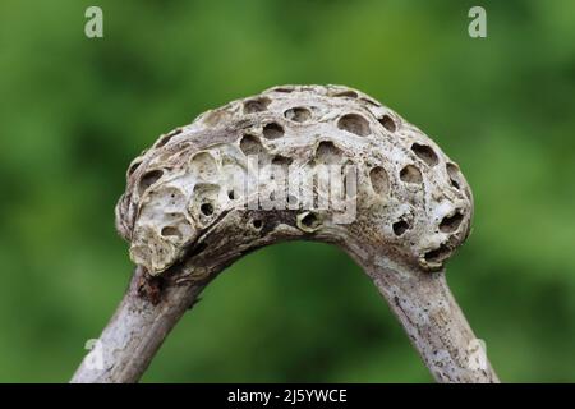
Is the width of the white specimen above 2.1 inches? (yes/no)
No.
